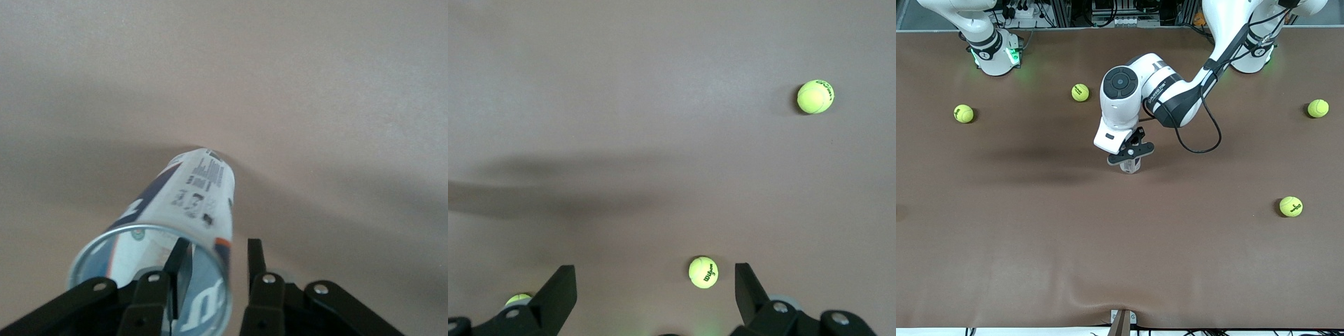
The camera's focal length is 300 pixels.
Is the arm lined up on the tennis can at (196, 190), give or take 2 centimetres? No
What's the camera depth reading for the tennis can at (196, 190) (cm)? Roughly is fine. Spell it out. Eighteen centimetres
